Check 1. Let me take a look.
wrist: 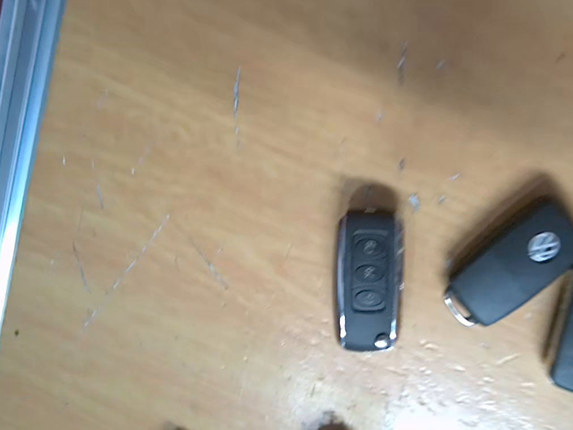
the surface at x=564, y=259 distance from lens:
15.0 cm
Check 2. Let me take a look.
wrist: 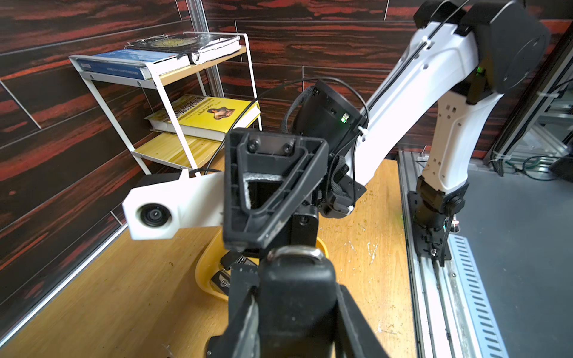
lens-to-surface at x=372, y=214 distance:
54.6 cm
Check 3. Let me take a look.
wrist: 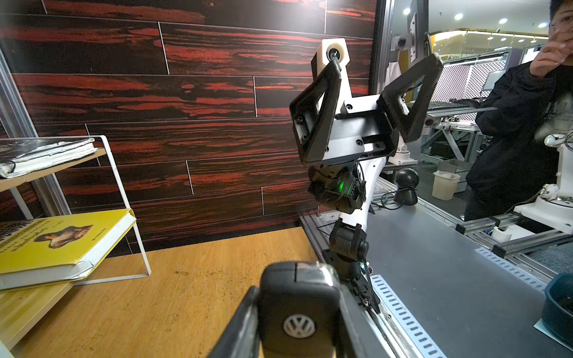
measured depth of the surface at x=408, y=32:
66.7 cm
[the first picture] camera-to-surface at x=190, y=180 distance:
22.3 cm
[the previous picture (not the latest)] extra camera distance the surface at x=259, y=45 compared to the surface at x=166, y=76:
30.6 cm
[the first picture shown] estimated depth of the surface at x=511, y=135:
16.8 cm
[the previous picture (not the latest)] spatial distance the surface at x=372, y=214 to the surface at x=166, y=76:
54.0 cm
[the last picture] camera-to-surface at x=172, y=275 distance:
54.7 cm
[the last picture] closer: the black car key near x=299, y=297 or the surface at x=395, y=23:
the black car key near x=299, y=297
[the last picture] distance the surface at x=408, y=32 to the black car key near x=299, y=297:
86.9 cm
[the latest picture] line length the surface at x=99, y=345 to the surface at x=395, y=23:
109.6 cm
